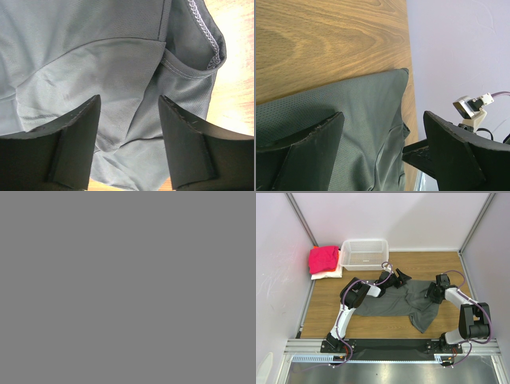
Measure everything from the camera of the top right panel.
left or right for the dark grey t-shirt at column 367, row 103 left
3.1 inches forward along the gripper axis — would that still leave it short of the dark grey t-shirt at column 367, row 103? no
